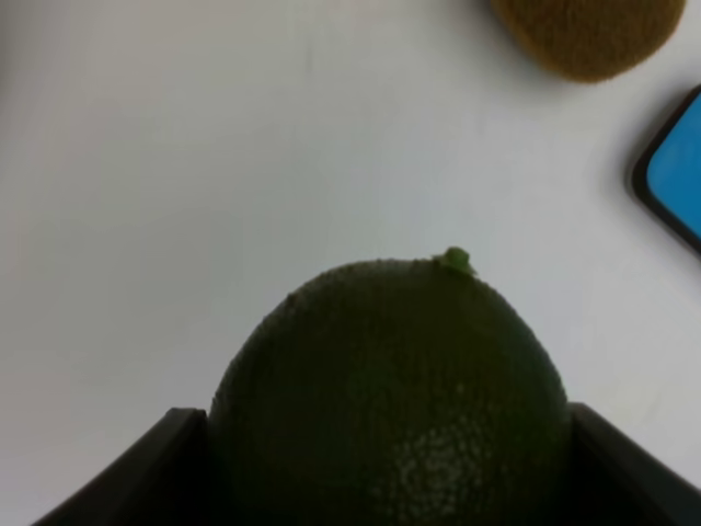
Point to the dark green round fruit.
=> (x=389, y=384)
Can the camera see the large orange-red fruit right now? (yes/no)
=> no
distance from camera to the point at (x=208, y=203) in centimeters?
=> 20.0
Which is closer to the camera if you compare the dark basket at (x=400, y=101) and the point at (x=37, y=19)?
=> dark basket not visible
